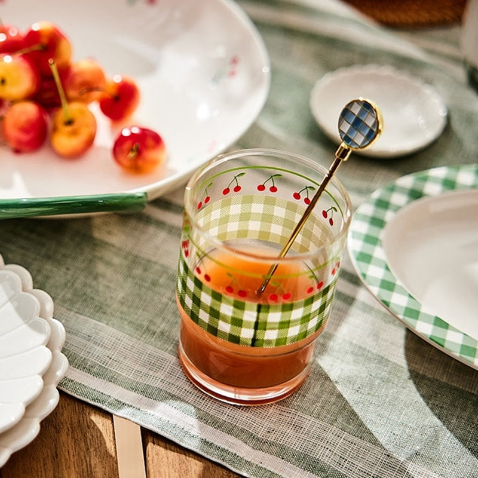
From the viewpoint of this photo, the glass tumbler is 16.6 inches away.
From the viewpoint of this photo, the white oval plate @ (x=392, y=100) is 25.9 inches away.
From the viewpoint of this photo, point (x=208, y=140) is 23.8 inches away.
From the viewpoint of this photo, point (x=218, y=99) is 25.1 inches away.
From the viewpoint of this photo, point (x=192, y=101) is 25.1 inches away.
From the viewpoint of this photo, point (x=239, y=193) is 18.5 inches away.
The Euclidean distance from the white oval plate @ (x=392, y=100) to the glass tumbler @ (x=244, y=262) measures 10.8 inches.
